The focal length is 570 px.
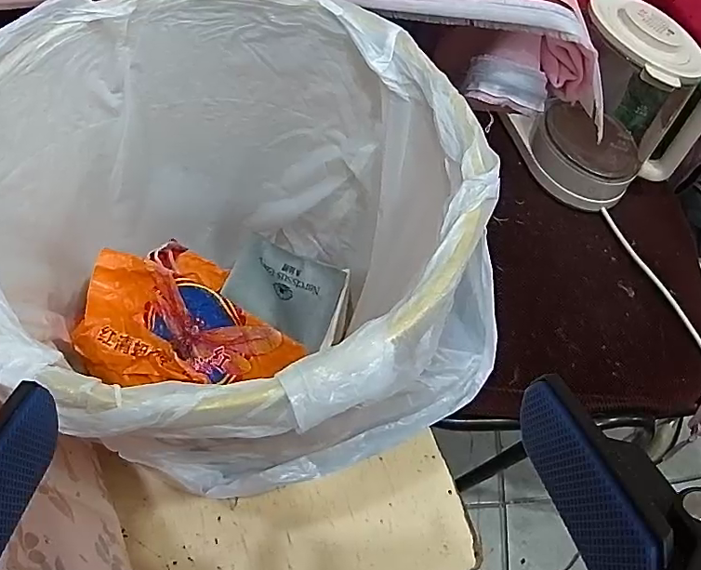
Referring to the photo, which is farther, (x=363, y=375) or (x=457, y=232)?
(x=457, y=232)

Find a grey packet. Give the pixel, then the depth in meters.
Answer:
[288,291], 0.375 meters

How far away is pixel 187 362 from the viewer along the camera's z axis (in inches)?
12.29

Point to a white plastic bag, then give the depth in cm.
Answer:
(437, 179), 24.8 cm

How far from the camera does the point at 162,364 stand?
0.305 m

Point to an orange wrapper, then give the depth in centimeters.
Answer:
(177,319), 32.2 centimeters

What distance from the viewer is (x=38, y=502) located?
0.671ft

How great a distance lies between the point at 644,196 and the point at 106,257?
59.8 centimetres

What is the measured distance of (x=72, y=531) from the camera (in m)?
0.222

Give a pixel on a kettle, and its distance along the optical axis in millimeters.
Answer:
(623, 100), 508 millimeters

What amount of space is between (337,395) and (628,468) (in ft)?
0.324

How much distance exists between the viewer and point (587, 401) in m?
0.506

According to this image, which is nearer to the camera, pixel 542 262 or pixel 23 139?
pixel 23 139

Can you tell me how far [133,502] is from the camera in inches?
14.55

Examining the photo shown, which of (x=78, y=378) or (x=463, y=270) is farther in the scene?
(x=463, y=270)

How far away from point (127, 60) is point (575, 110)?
1.515ft

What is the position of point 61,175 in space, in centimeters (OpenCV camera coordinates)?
(-16.9, -6.2, 30.4)

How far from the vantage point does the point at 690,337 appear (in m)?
0.548

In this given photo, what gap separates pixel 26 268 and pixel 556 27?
325mm

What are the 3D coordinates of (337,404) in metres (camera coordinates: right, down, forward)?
(-0.003, 0.035, 0.168)

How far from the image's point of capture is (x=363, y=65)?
0.285 metres
